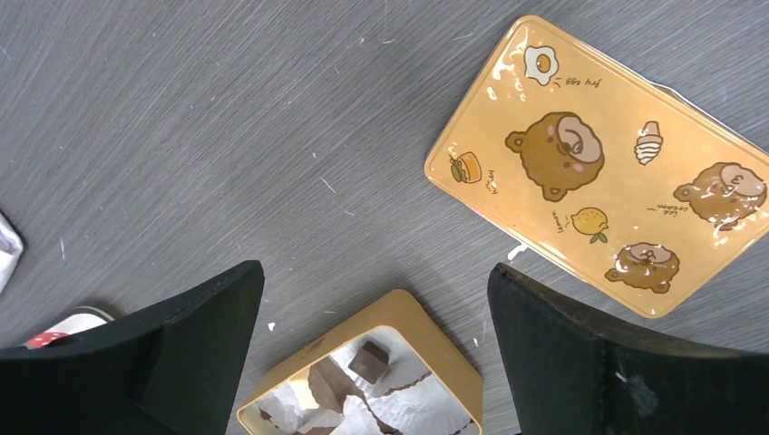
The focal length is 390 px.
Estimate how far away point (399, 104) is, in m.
0.27
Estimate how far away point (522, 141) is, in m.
0.24
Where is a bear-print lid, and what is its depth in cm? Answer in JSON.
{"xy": [612, 177], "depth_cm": 23.7}
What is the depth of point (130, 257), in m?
0.38
